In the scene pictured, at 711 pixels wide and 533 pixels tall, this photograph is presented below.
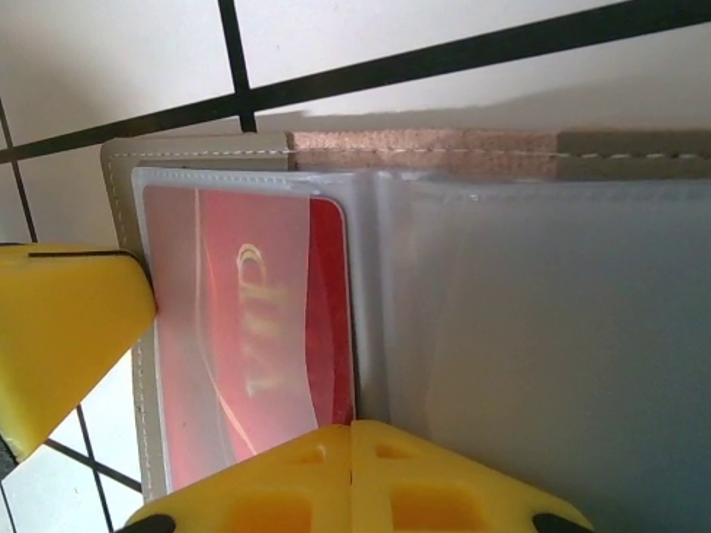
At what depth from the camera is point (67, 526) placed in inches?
8.40

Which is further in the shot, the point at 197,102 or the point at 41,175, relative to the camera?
the point at 41,175

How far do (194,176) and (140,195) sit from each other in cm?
2.0

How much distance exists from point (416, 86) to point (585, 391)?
0.150ft

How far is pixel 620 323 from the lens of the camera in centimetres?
6.8

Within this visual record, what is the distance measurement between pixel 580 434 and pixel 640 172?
1.34 inches

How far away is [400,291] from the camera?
8.3 cm

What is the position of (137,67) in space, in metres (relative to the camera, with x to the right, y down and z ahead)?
(-0.045, -0.041, 0.114)

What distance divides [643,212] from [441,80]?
3.1cm

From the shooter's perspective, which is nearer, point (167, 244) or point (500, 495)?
point (500, 495)

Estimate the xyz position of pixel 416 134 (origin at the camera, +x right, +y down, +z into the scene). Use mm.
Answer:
(8, -18, 79)

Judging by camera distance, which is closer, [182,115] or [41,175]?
[182,115]

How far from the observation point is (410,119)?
0.265ft

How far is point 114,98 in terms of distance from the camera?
122 millimetres

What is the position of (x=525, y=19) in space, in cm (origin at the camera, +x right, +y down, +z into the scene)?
(2.0, -3.0, 6.8)

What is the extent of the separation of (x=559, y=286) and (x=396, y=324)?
2.4cm

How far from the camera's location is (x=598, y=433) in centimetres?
7.3

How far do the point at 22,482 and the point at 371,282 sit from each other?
22.1 centimetres

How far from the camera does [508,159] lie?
0.07 metres

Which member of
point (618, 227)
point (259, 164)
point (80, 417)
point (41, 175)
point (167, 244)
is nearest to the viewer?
point (618, 227)

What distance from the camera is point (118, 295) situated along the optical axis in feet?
0.38

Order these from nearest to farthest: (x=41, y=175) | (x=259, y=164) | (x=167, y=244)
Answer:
(x=259, y=164) → (x=167, y=244) → (x=41, y=175)

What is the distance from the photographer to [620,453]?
73mm
